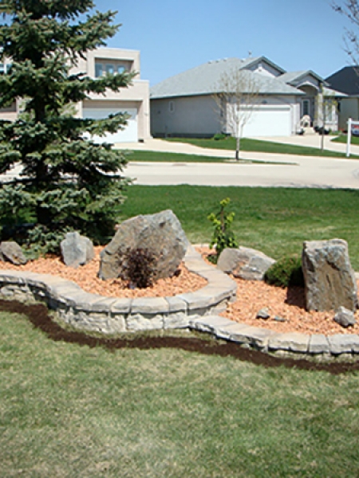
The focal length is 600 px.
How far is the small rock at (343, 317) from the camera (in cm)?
599.2
